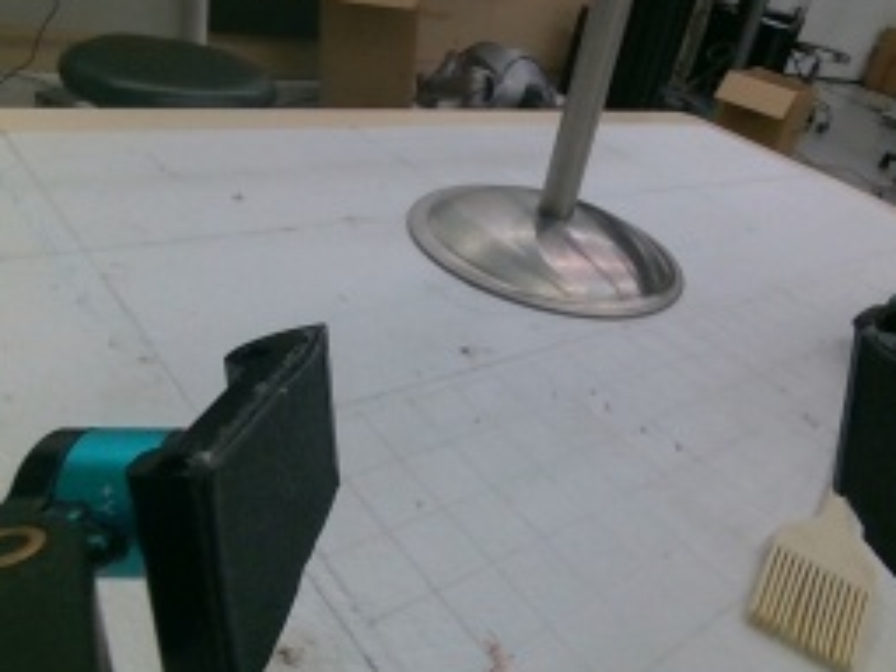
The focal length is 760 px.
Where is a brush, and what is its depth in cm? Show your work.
Position in the image: (817, 586)
Endpoints: (769, 559), (872, 593)
Apparent span = sqrt((872 - 769)**2 + (593 - 559)**2) = 108 px
Real span ~ 3.3 cm
Distance = focal length * real span / apparent span = 760 * 3.3 / 108 = 23.2 cm
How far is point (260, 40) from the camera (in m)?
2.555
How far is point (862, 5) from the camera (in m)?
4.086
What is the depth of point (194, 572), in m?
0.064
